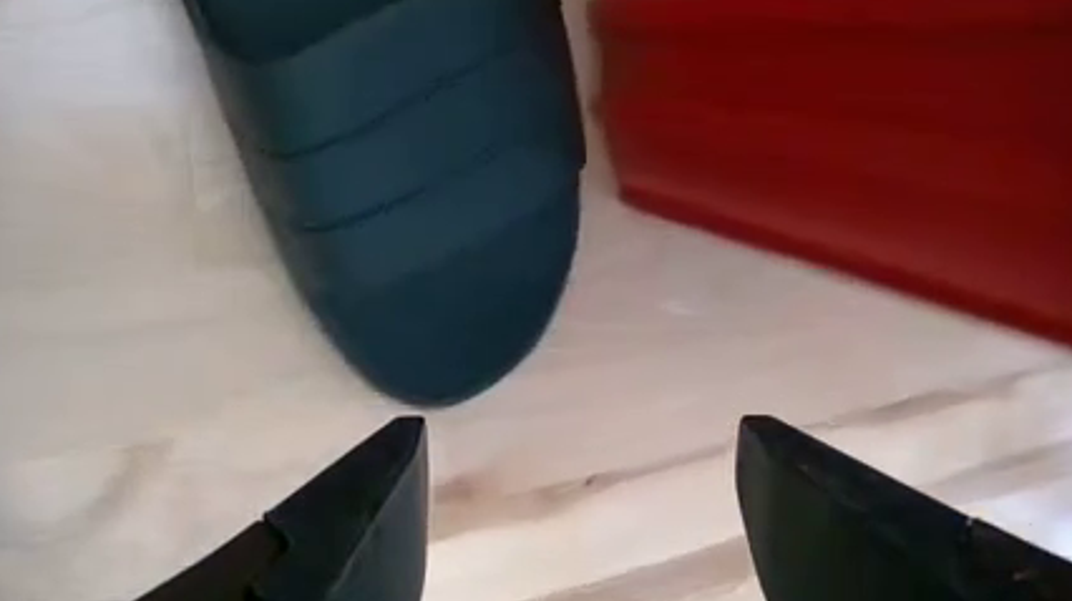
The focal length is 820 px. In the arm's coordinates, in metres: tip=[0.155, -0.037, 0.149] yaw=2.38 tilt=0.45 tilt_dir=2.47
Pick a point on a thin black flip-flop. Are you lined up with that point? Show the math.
Thin black flip-flop: pixel (441, 18)
Going straight down, the gripper lands at: (359, 256)
Error right in the picture ≈ 0.018 m
Error up in the picture ≈ 0.057 m
Picture right, in the arm's axes = (cos(yaw), sin(yaw)) = (cos(2.38), sin(2.38)) = (-0.724, 0.690)
Picture up, in the arm's axes = (-sin(yaw), cos(yaw)) = (-0.690, -0.724)
Move = error right × picture right + error up × picture up = 0.018 × (-0.724, 0.690) + 0.057 × (-0.690, -0.724) = (-0.052, -0.029) m
Goal = tip + move = (0.155, -0.037) + (-0.052, -0.029) = (0.103, -0.066) m
Distance to move = √((-0.052)² + (-0.029)²) = 0.060 m
Lined up (within 0.02 m)? 0.060 ≥ 0.02, so no
